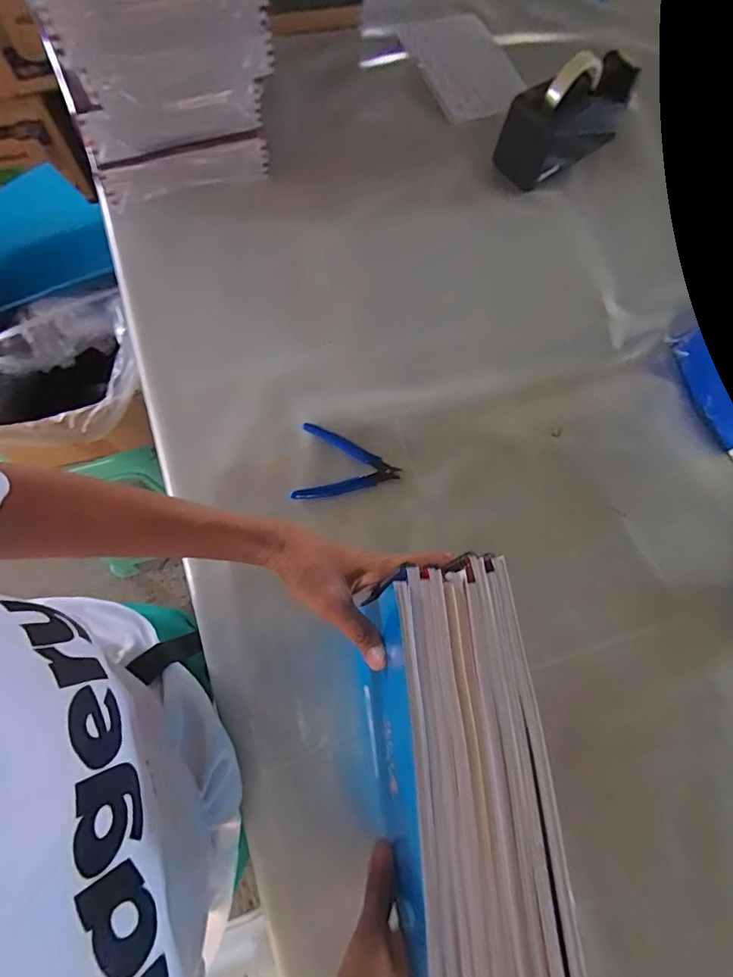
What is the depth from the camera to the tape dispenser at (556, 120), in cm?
64.5
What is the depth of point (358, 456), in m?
0.543
